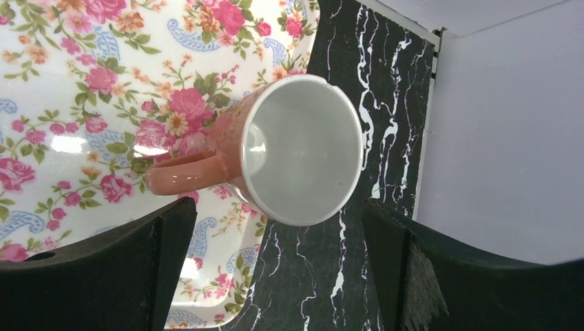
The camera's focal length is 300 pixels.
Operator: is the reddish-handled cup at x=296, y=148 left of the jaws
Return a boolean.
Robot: false
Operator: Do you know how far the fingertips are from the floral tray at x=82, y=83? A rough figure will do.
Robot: The floral tray at x=82, y=83 is located 15 cm from the end effector's fingertips.
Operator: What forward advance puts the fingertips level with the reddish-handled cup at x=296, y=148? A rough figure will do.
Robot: The axial distance from the jaws to the reddish-handled cup at x=296, y=148 is 7 cm.
